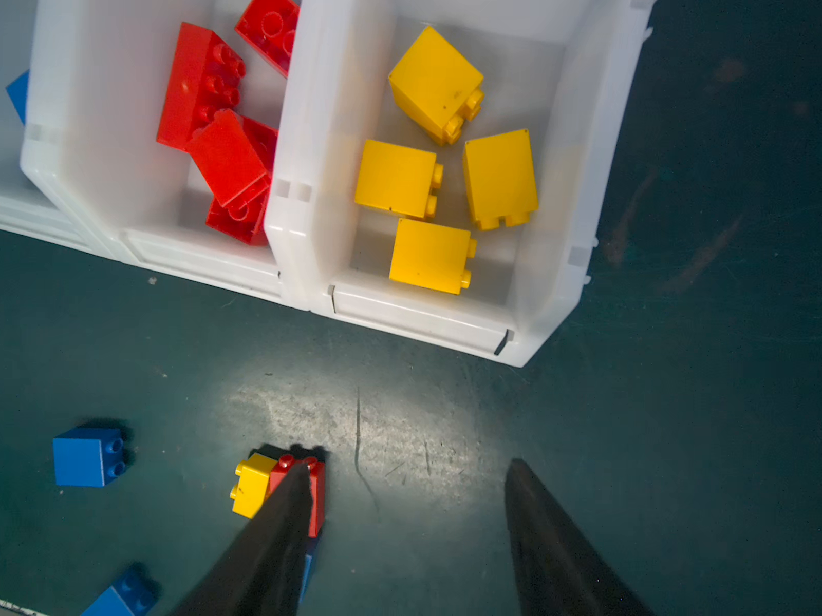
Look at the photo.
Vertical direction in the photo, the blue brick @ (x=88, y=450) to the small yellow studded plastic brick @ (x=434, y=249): up.
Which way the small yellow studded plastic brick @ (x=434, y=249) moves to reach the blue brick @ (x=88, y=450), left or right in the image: left.
